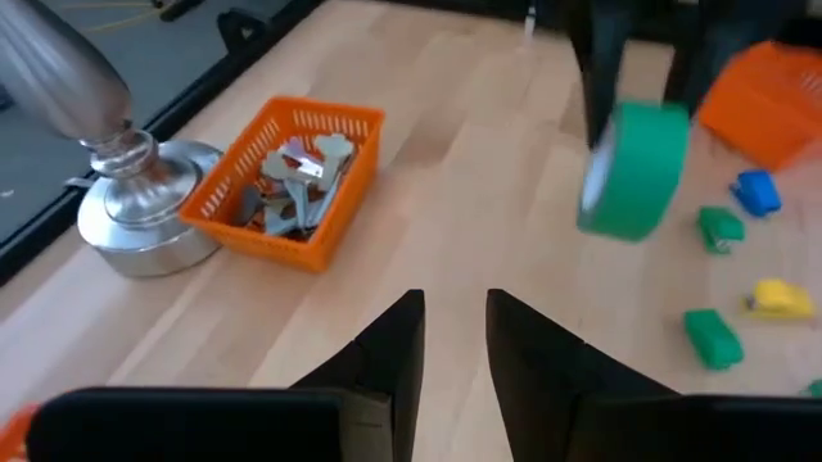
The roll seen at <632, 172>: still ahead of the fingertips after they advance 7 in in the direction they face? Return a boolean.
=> false
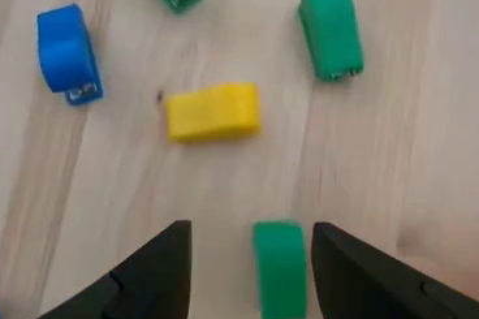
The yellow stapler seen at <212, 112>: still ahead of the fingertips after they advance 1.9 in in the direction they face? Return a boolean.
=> true
